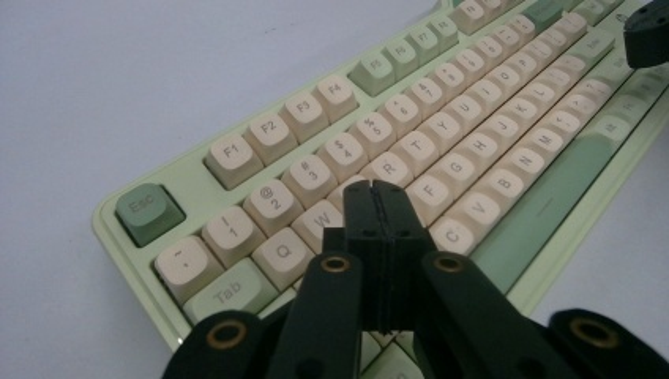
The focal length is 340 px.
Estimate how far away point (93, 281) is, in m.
0.145
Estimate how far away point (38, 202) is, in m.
0.163
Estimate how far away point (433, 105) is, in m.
0.168
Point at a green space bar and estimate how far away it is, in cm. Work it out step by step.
Pixel: (502, 256)
Endpoints: (527, 192), (560, 220)
Size in the image = √((560 - 527)² + (220 - 192)²) = 43 px
Real size ≈ 1.7 cm
Distance = focal length · real size / size in the image = 340 · 1.7 / 43 = 13.4 cm
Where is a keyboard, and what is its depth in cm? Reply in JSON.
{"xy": [493, 112], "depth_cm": 17.9}
